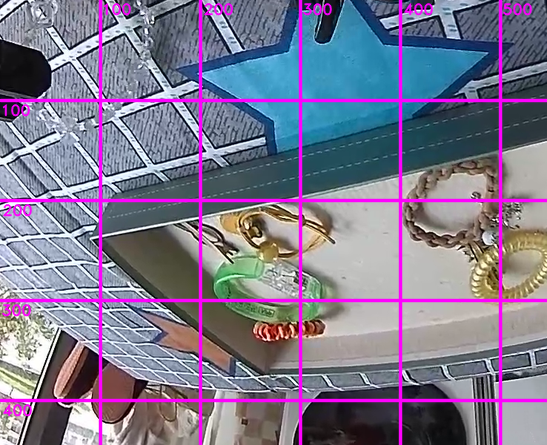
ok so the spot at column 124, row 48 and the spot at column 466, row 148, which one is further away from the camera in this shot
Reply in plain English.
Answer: The spot at column 124, row 48 is further away.
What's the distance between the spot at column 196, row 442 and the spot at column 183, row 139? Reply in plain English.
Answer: Straight line: 1307 mm.
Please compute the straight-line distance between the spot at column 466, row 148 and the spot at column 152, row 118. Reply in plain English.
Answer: Roughly 153 mm.
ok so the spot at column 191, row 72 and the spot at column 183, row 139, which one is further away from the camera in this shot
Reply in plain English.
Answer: The farther one is the spot at column 183, row 139.
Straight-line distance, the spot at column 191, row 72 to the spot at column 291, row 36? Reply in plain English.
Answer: I get 52 mm.
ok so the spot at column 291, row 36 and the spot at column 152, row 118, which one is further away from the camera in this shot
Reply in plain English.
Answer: The spot at column 152, row 118.
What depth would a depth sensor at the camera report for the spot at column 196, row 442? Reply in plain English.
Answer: The spot at column 196, row 442 sits about 1295 mm away.
